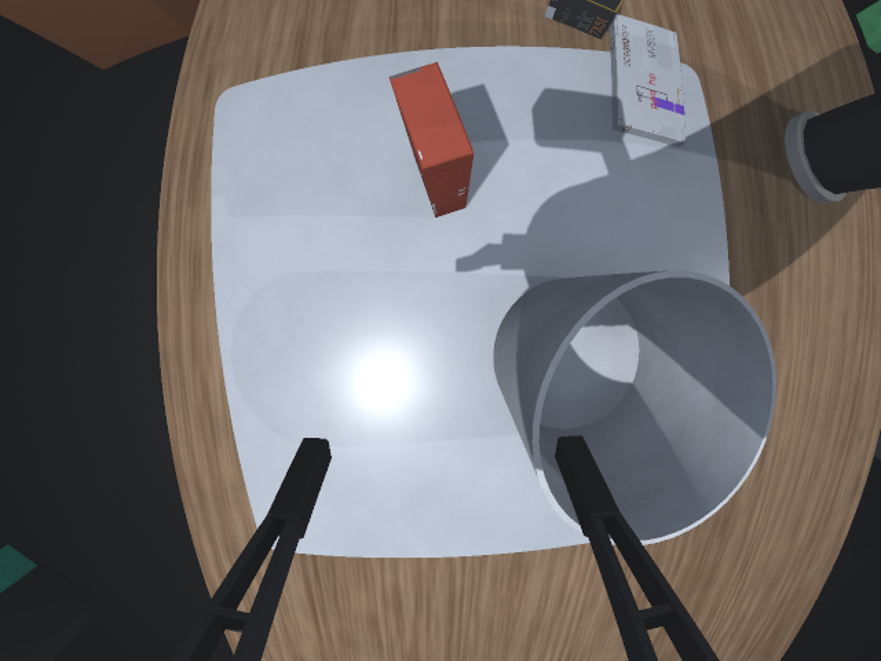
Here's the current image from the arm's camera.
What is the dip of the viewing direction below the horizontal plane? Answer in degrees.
84
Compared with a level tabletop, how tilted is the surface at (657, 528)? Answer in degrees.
90
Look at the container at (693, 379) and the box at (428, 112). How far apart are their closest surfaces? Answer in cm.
7.1
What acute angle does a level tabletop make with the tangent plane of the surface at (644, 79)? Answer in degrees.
0
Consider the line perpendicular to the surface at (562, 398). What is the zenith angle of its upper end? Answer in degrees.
0
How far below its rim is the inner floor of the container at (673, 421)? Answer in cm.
14.1
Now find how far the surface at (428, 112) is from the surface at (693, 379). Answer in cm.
19.3
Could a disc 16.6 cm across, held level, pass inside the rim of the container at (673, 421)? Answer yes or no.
no
